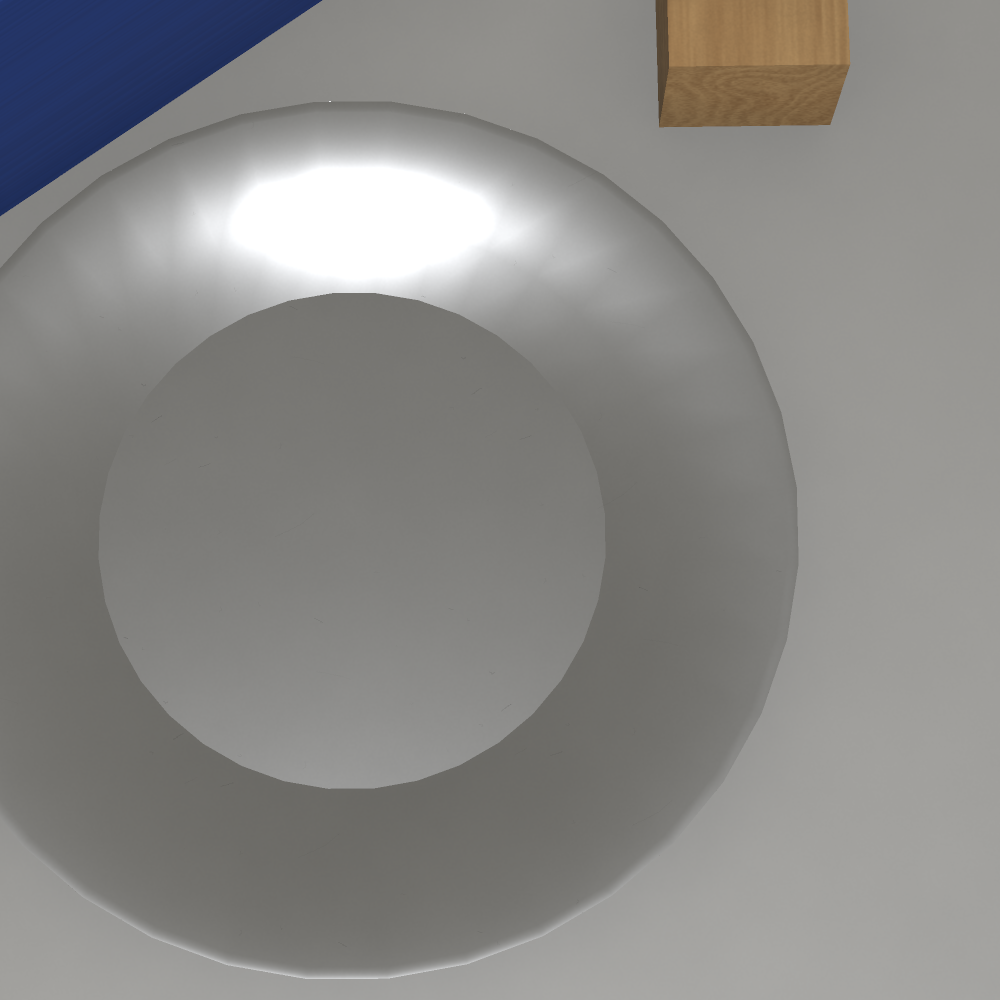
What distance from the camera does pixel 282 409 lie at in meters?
0.799

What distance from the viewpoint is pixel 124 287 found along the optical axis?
31.41 inches

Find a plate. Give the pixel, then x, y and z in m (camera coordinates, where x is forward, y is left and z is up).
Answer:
(374, 540), at (0.791, 0.033, -0.011)

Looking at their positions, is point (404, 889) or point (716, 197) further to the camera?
point (716, 197)

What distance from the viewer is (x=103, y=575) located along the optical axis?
78.9cm

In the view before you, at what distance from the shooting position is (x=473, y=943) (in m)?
0.757

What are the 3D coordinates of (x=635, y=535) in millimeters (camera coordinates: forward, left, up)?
(789, -35, -9)

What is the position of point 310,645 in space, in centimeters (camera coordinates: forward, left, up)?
(78.5, 4.9, -3.8)

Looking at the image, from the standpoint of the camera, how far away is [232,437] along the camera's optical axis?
2.614 feet

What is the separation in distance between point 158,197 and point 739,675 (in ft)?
0.646

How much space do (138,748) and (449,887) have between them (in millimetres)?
87

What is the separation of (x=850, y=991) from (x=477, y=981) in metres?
0.094

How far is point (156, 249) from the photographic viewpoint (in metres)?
0.799

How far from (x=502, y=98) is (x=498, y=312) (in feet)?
0.203

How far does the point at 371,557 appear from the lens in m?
0.790

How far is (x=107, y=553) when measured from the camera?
790 mm
